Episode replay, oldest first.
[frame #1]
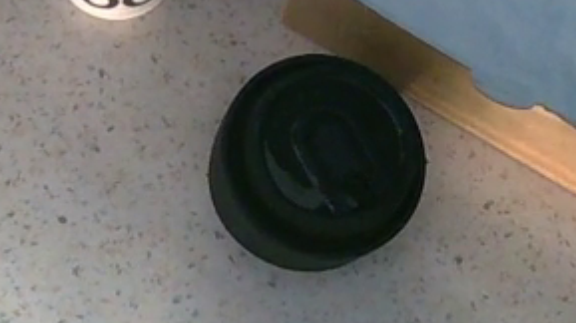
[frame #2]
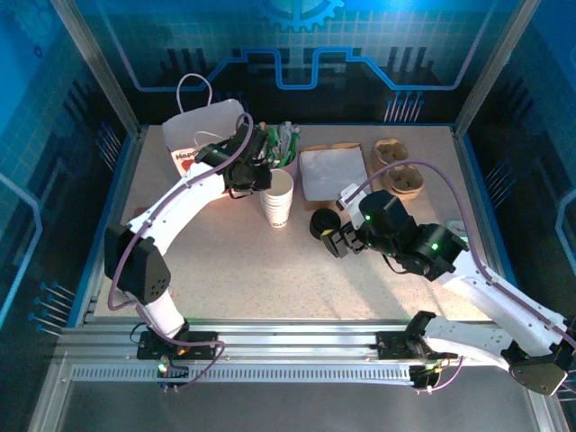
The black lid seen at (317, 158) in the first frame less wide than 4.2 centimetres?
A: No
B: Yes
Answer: A
